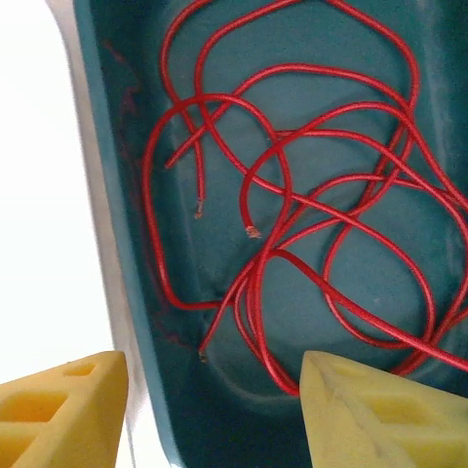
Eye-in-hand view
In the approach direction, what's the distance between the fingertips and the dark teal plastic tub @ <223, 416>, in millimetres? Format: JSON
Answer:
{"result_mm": 58}
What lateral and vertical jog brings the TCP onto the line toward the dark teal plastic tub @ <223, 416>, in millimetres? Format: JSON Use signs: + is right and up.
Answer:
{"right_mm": 5, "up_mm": -91}
